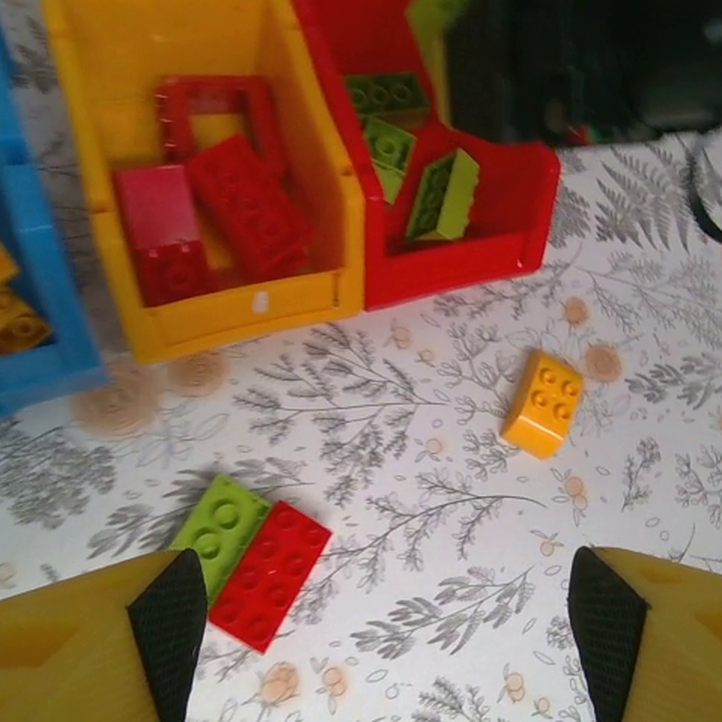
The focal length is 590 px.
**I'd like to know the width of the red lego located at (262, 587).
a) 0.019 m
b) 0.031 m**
b

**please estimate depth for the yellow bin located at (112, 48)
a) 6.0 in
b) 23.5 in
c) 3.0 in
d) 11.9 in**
d

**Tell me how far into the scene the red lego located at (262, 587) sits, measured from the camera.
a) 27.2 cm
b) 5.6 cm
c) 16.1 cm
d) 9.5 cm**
a

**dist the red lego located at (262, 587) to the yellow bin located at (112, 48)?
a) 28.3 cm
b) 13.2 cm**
a

